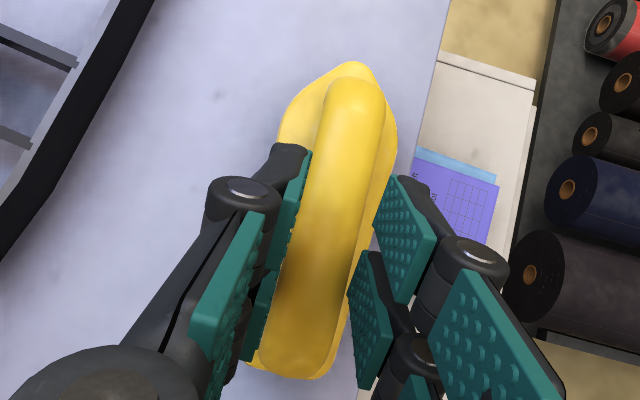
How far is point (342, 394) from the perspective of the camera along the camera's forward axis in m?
0.23

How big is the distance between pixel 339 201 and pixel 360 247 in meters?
0.05

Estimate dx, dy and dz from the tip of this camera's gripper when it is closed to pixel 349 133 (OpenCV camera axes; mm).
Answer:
(8, -42, 30)

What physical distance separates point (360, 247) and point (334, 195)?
0.06 meters

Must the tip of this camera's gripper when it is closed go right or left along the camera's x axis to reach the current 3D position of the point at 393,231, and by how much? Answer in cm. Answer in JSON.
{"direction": "right", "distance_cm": 1.8}

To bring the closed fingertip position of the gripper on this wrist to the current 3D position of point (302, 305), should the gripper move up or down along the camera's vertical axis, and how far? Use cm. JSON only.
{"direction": "down", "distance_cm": 2.2}

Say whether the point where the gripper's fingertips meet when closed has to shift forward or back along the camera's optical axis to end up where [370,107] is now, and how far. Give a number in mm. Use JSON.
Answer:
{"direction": "forward", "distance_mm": 35}

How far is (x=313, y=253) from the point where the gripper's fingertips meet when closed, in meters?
0.02

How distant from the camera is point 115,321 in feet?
0.71

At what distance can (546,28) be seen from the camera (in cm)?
193.7

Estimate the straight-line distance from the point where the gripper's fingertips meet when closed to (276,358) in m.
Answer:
0.05

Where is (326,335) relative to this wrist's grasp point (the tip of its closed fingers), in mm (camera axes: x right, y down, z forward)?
(-1, 34, 21)

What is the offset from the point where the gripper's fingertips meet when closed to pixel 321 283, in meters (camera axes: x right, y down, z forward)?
(-0.003, 0.015, 0.021)

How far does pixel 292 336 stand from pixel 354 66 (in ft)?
0.46

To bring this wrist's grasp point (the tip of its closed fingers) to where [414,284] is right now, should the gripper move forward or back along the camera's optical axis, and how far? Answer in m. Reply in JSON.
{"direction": "back", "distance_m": 0.029}

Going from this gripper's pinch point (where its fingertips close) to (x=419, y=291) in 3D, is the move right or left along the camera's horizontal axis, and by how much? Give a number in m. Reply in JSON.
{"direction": "right", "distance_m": 0.021}

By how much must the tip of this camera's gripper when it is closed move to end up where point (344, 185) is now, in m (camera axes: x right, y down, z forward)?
(0.006, -0.022, 0.027)

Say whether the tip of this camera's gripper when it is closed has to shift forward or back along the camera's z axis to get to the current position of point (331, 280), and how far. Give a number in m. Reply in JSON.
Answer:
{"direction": "forward", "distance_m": 0.022}

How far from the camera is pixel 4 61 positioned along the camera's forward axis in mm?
229

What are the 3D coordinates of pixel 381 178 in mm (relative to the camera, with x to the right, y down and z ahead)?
(31, -11, 207)
